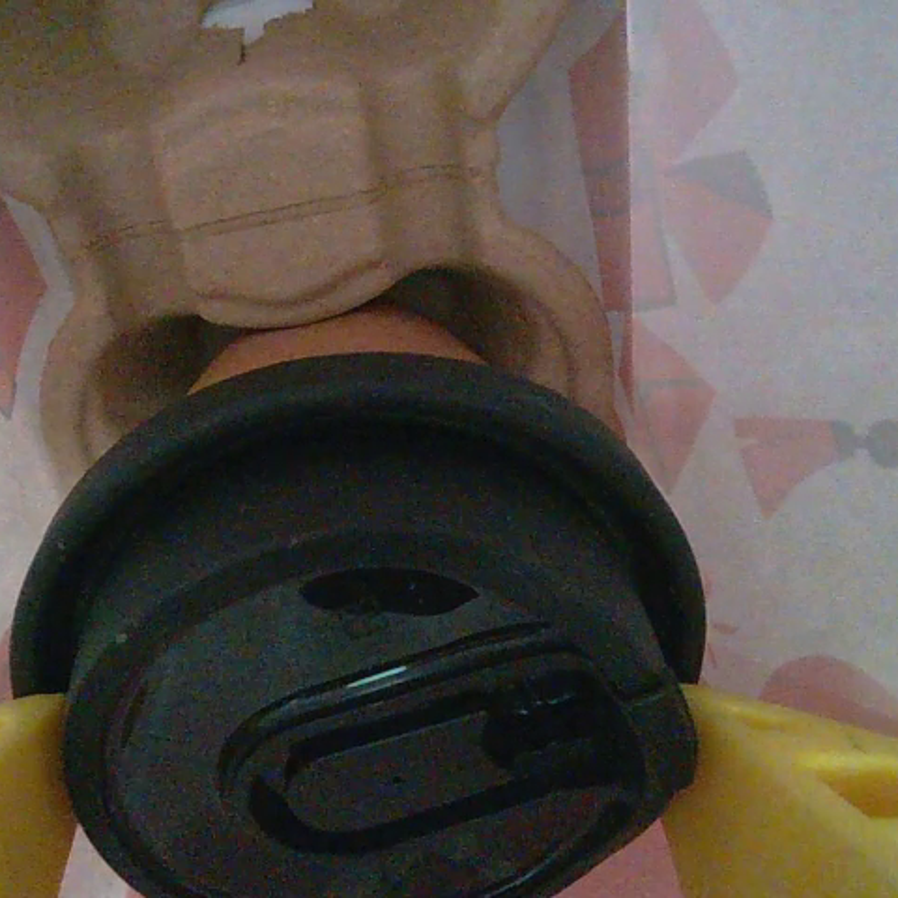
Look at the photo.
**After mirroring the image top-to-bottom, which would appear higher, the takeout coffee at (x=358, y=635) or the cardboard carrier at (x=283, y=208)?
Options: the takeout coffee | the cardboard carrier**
the takeout coffee

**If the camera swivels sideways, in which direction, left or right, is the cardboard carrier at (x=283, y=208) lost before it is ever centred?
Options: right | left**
right

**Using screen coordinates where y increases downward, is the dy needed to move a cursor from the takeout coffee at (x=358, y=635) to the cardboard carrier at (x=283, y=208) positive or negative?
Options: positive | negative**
negative

